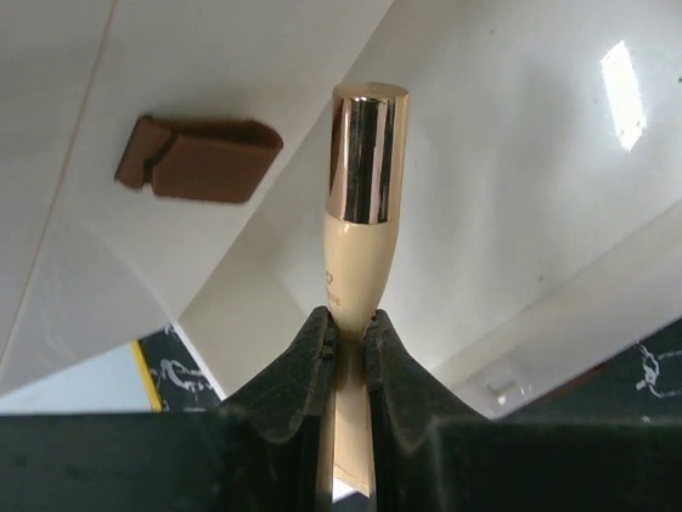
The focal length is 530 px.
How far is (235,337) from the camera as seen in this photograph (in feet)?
0.816

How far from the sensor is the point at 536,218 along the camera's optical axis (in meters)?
0.205

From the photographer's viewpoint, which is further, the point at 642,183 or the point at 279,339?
the point at 279,339

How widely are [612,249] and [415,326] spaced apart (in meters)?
0.097

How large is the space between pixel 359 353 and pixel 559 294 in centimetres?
12.0

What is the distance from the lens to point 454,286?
0.234m

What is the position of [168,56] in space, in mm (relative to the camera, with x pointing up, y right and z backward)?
(39, -34, -104)

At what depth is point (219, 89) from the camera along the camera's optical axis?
118 millimetres

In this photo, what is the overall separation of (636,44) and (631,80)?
1.2 cm

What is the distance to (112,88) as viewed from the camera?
0.335 feet

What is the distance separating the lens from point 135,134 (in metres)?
0.112

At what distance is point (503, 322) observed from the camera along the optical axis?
224mm

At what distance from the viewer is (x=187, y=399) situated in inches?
15.28

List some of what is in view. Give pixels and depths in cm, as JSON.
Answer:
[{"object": "gold-tan pencil", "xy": [365, 189], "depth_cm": 10.7}, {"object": "brown drawer handle", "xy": [201, 158], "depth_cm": 12.1}]

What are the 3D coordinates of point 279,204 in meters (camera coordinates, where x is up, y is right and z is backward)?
(0.027, -0.033, -0.281)

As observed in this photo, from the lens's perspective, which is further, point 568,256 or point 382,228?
point 568,256

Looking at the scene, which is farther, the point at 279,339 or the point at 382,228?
the point at 279,339

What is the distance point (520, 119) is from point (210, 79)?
130mm
